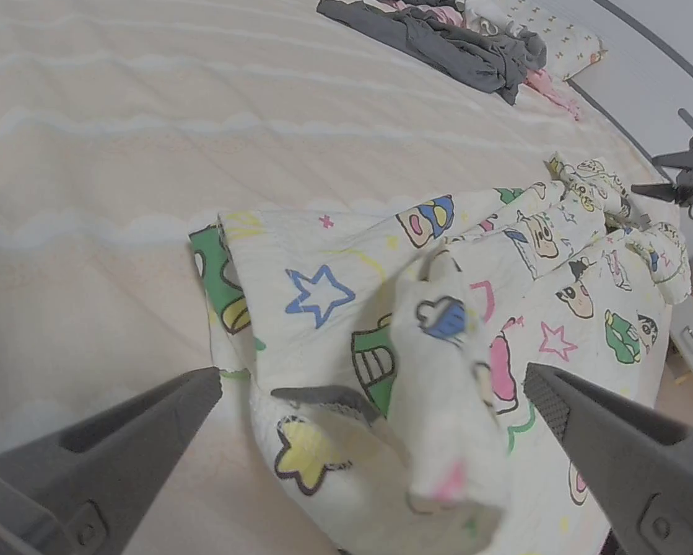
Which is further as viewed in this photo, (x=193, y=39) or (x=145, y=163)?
(x=193, y=39)

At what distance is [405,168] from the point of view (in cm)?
22.3

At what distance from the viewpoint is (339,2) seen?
35.3cm

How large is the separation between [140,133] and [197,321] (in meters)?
0.115

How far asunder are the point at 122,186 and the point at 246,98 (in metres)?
0.111

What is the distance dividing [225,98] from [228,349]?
16.6 centimetres

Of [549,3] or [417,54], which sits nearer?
[417,54]

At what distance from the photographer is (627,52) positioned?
0.863m

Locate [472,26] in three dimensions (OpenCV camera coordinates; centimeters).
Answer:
(28.7, -56.1, 55.7)

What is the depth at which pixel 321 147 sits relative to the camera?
200mm

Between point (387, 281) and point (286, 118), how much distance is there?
142 mm

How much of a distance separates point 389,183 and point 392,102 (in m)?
0.124

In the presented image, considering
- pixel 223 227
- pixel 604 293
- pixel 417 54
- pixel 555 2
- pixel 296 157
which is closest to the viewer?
pixel 223 227

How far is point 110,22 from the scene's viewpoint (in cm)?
18.6

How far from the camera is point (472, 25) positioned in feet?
1.812

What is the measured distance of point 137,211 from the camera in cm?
13.0

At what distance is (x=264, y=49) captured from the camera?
0.797 ft

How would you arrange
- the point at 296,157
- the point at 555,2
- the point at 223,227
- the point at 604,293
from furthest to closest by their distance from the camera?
1. the point at 555,2
2. the point at 604,293
3. the point at 296,157
4. the point at 223,227

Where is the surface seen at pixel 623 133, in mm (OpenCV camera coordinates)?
(1225, -583, 1019)

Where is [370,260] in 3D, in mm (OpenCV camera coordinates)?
(10, -7, 137)

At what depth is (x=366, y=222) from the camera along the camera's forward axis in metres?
0.166

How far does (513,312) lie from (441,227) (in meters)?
0.059

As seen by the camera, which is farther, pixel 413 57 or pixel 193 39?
pixel 413 57
